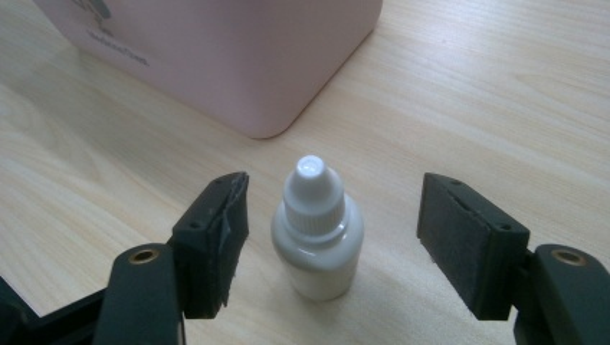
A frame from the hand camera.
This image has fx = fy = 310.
Question: what's the real distance the tabletop at (504, 92) to pixel (39, 213)
Answer in cm.
Answer: about 27.8cm

Question: Pick the nearer of the tabletop at (504, 92) and the bottle at (318, 237).
Answer: the bottle

Question: Checking: how far is pixel (558, 75) from my camera right now? Answer in cm.
Answer: about 19.1cm

Question: Can you tell if pixel (91, 167) is more than 9.6cm away from the camera?
Answer: yes

